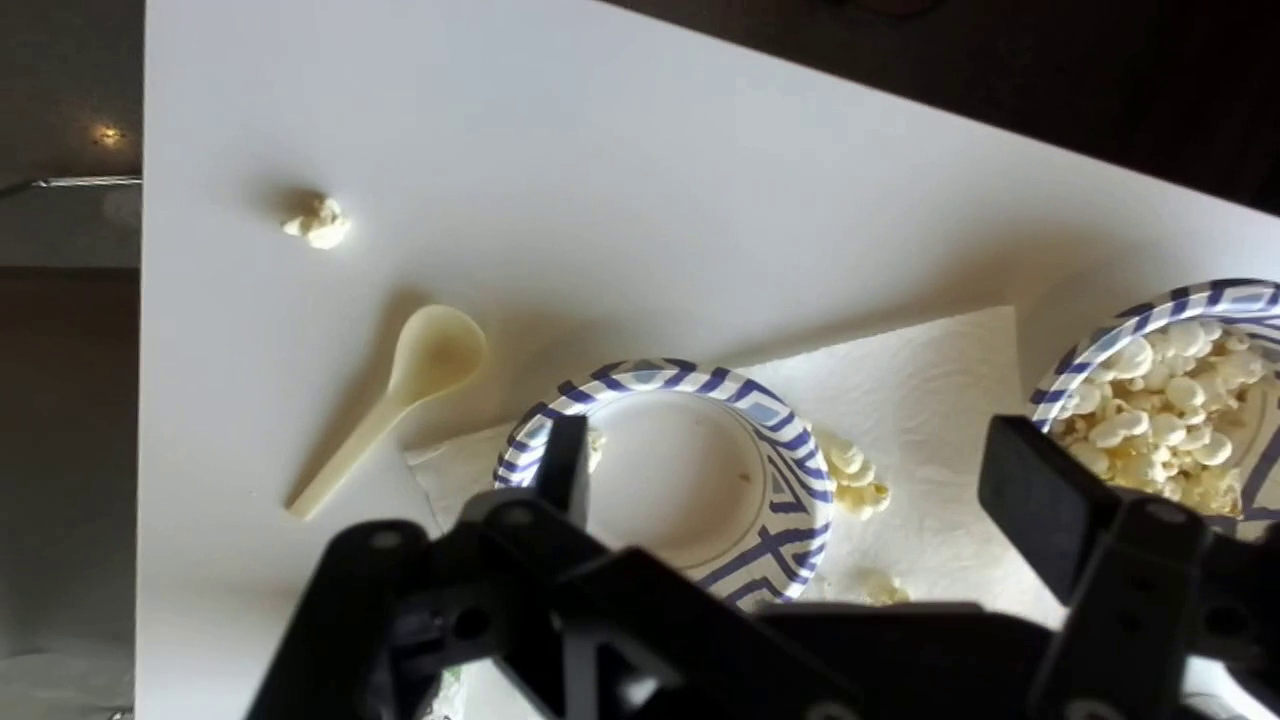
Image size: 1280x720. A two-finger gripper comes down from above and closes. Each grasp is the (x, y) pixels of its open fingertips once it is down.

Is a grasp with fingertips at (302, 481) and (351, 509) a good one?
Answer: No

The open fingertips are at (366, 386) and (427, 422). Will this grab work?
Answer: Yes

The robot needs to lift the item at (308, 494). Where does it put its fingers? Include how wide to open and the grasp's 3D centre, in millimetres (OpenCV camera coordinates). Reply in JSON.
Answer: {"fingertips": [[348, 395], [419, 438]], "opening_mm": 37, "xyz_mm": [-120, 25, 338]}

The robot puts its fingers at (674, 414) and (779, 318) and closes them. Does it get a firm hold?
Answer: Yes

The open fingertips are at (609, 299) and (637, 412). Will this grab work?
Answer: Yes

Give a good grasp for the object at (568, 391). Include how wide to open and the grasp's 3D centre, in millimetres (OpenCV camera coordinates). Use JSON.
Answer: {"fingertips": [[700, 445], [808, 342]], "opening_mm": 67, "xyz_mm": [48, 15, 324]}

